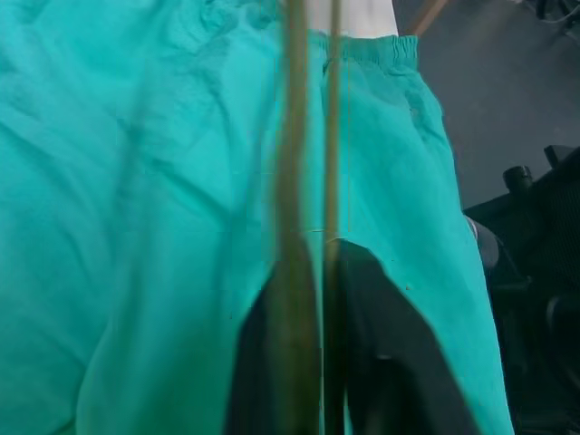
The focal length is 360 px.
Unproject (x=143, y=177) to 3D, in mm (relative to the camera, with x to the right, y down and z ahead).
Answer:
(-61, -18, 148)

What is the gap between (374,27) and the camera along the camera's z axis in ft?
1.054

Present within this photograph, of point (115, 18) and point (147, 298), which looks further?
point (115, 18)

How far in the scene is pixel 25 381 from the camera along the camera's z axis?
105mm

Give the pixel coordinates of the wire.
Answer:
(332, 136)

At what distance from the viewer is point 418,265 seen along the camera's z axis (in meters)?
0.163

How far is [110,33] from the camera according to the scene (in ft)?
0.616

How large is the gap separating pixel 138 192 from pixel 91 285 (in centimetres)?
4.1

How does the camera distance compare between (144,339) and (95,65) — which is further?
(95,65)

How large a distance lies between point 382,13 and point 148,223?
324 mm

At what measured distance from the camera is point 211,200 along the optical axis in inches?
5.86

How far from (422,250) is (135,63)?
0.564 feet

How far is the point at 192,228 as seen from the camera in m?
0.142

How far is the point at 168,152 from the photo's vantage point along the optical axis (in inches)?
6.03

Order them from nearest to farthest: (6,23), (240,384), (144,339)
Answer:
(240,384) < (144,339) < (6,23)

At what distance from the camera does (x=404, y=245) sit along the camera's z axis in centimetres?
17.0

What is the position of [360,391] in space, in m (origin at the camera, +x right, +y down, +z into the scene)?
(0.013, 0.032, 0.066)

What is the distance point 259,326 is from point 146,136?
119mm
